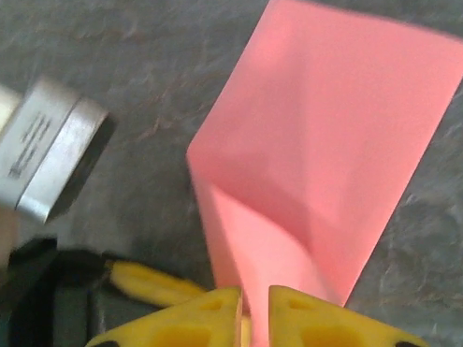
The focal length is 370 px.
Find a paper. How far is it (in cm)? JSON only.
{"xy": [309, 146], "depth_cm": 16.6}
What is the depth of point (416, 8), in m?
0.157
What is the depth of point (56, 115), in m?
0.114
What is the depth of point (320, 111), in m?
0.167
